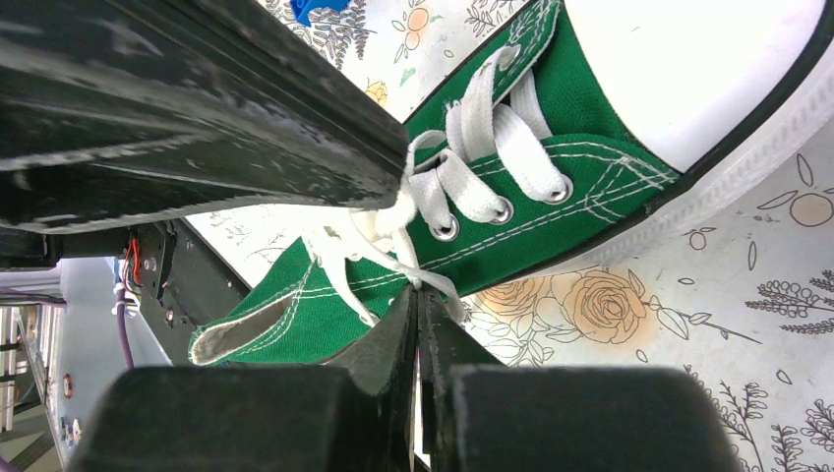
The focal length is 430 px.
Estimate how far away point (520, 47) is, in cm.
13.0
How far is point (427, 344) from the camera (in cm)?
9.2
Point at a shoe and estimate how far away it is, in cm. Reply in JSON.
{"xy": [626, 108], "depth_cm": 10.8}
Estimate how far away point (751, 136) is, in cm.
9.9
